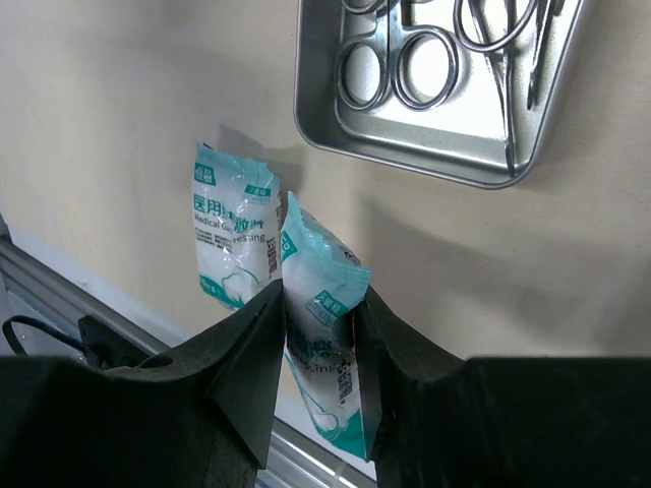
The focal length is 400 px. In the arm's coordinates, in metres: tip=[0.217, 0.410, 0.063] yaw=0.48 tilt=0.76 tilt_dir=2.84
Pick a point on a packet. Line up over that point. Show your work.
Packet: pixel (236, 190)
Where the gripper would land: (378, 252)
Offset right in the picture ~ -0.066 m
Offset up in the picture ~ 0.024 m
Picture right, in the arm's axes = (cos(yaw), sin(yaw)) = (cos(0.48), sin(0.48)) = (0.887, 0.462)
Picture up, in the arm's axes = (-sin(yaw), cos(yaw)) = (-0.462, 0.887)
Move = offset right * picture right + offset up * picture up = -0.066 * (0.887, 0.462) + 0.024 * (-0.462, 0.887) = (-0.070, -0.009) m
Target = tip + move = (0.217, 0.410) + (-0.070, -0.009) = (0.147, 0.401) m
Length of the move = sqrt((-0.070)**2 + (-0.009)**2) = 0.071 m
Lined up before moving (within 0.02 m)? 0.071 >= 0.02, so no
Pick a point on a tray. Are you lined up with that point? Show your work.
Tray: pixel (451, 141)
Where the gripper would land: (378, 252)
Offset right in the picture ~ 0.029 m
Offset up in the picture ~ 0.051 m
Picture right, in the arm's axes = (cos(yaw), sin(yaw)) = (cos(0.48), sin(0.48)) = (0.887, 0.462)
Picture up, in the arm's axes = (-sin(yaw), cos(yaw)) = (-0.462, 0.887)
Move = offset right * picture right + offset up * picture up = 0.029 * (0.887, 0.462) + 0.051 * (-0.462, 0.887) = (0.002, 0.059) m
Target = tip + move = (0.217, 0.410) + (0.002, 0.059) = (0.219, 0.469) m
Length of the move = sqrt(0.002**2 + 0.059**2) = 0.059 m
Lined up (within 0.02 m)? 0.059 >= 0.02, so no
